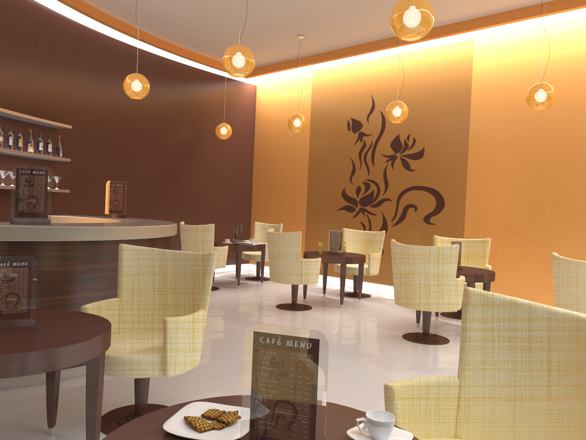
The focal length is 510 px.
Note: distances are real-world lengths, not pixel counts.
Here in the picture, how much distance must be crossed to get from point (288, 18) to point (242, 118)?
130 inches

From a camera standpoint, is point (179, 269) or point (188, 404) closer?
point (188, 404)

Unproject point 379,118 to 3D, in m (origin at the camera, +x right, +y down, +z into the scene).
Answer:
(1.44, -1.69, 8.50)

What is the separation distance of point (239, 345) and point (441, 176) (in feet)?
14.7

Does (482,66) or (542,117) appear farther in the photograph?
(482,66)

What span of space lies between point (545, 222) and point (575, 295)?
2959mm

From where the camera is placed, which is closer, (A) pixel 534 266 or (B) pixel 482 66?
(A) pixel 534 266

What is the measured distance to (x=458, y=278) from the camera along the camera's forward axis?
4.99 meters

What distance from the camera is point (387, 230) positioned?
8364mm

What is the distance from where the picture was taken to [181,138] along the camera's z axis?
9.14 m

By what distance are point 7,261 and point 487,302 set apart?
211 centimetres

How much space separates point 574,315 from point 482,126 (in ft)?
20.1

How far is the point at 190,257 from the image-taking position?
128 inches

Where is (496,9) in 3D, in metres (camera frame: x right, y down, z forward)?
(2.65, -2.74, 6.62)

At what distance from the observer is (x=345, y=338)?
516 cm

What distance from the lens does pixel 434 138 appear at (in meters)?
7.82

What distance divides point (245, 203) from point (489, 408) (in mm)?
8808

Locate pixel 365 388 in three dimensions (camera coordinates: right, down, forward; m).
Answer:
(0.53, 1.23, 3.71)

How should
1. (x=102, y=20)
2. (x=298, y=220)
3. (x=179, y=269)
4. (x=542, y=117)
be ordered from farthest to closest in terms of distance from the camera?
1. (x=298, y=220)
2. (x=102, y=20)
3. (x=542, y=117)
4. (x=179, y=269)

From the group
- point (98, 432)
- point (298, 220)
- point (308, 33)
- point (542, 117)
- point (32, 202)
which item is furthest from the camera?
point (298, 220)

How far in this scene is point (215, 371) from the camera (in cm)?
395

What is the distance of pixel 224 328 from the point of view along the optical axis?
17.5ft

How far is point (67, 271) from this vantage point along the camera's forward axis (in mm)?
3563
